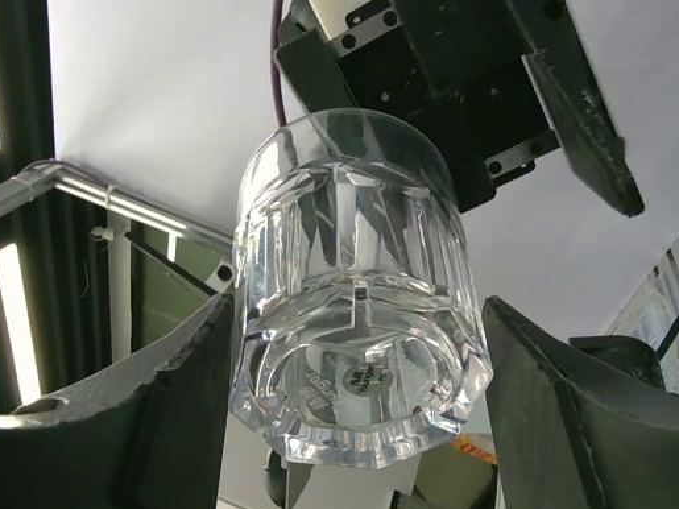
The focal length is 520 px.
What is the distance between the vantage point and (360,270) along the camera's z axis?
0.395ft

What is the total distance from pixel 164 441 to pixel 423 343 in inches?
2.53

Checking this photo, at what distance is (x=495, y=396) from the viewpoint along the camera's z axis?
0.405 ft

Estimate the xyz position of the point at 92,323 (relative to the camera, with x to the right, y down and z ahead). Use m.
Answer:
(-1.607, 0.450, 3.473)

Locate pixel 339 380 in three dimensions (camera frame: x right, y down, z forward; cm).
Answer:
(0.0, 3.2, 13.2)

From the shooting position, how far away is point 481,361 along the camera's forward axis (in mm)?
126

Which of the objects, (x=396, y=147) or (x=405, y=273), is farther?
(x=396, y=147)

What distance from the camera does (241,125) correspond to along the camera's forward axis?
742mm

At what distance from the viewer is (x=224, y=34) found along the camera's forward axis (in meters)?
0.67

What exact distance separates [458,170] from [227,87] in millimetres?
566

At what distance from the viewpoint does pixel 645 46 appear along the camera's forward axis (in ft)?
1.71

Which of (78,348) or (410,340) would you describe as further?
(78,348)

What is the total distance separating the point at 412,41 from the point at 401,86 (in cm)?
2.0

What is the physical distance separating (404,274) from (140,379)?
6.1 centimetres

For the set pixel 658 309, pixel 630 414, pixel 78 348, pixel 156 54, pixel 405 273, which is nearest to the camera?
pixel 630 414

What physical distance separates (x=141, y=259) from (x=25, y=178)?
99.63 inches

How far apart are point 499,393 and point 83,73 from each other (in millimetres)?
846

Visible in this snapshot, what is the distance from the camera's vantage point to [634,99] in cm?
55.4

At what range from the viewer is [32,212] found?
8.882ft

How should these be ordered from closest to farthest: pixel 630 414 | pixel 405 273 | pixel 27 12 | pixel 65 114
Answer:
pixel 630 414
pixel 405 273
pixel 65 114
pixel 27 12

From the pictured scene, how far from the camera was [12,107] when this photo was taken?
7.253 feet

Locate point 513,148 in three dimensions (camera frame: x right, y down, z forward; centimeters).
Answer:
(7.9, -4.8, 22.7)

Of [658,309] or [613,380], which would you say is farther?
[658,309]
